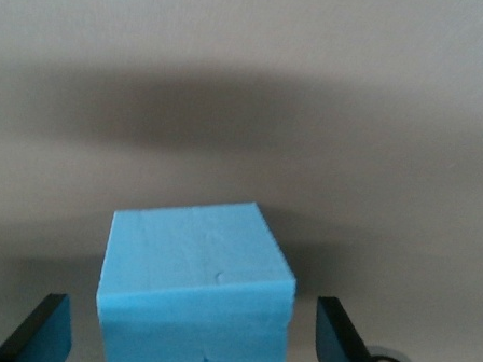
Viewed through the wrist-mounted camera, the blue block is displaced vertically from the gripper's boresight by 21 millimetres up.
